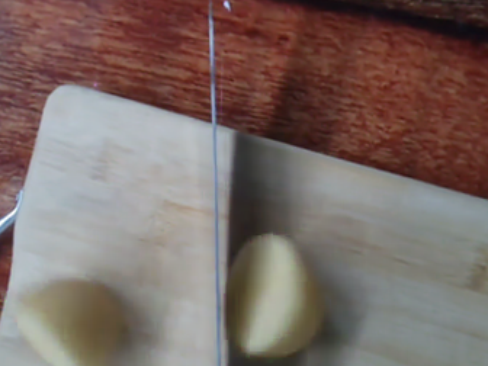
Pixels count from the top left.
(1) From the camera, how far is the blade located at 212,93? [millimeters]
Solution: Approximately 300 mm
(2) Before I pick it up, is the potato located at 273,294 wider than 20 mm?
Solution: Yes
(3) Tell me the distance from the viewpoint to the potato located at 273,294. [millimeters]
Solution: Approximately 242 mm
